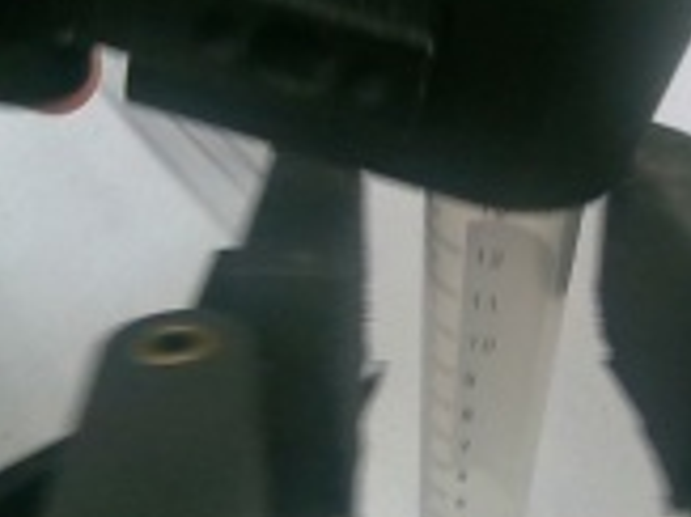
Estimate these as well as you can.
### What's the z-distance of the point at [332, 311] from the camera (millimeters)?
I'd say 78 mm.

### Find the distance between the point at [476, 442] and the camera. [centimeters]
I'd say 10.9 cm.

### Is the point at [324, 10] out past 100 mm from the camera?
nope

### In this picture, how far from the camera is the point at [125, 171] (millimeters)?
Roughly 279 mm from the viewpoint.

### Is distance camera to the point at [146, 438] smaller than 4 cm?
nope

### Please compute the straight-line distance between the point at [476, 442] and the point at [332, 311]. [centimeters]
3.8 cm

